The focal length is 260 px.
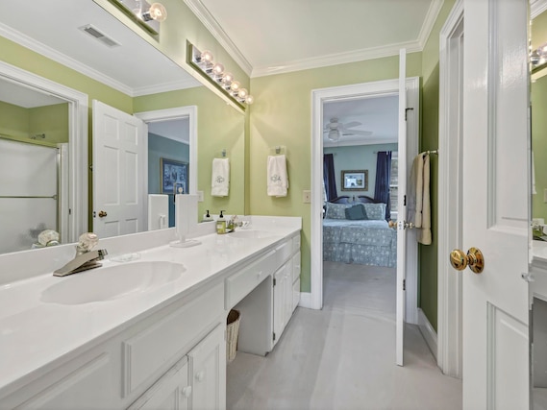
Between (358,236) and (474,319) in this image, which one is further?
(358,236)

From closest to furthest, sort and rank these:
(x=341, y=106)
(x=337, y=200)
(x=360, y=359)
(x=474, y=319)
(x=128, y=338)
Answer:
(x=128, y=338)
(x=474, y=319)
(x=360, y=359)
(x=341, y=106)
(x=337, y=200)

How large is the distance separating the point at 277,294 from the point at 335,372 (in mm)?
589

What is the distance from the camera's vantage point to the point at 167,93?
5.20 feet

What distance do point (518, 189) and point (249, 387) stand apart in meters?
1.56

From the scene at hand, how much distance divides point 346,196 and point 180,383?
6021 millimetres

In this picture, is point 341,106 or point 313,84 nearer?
point 313,84

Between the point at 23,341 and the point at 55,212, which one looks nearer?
the point at 23,341

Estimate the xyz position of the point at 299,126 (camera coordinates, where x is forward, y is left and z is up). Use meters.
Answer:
(2.60, -0.25, 0.78)

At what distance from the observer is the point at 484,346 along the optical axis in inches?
28.6

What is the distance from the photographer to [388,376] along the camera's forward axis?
164 centimetres

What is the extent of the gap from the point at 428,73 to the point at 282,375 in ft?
8.13

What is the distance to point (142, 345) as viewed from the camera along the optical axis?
650 mm

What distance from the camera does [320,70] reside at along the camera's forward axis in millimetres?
2565

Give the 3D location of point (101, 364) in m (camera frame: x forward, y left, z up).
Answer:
(0.55, 0.37, -0.35)

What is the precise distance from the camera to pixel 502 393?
0.65m

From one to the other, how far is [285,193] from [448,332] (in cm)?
161

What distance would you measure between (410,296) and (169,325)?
228 cm

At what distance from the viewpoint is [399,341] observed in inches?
67.9

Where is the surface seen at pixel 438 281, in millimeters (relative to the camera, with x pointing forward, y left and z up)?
(1779, -1087, -506)

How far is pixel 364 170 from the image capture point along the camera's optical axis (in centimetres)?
630

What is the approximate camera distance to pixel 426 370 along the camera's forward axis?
1733mm

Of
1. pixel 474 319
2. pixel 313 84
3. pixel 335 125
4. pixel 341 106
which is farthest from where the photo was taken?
pixel 335 125
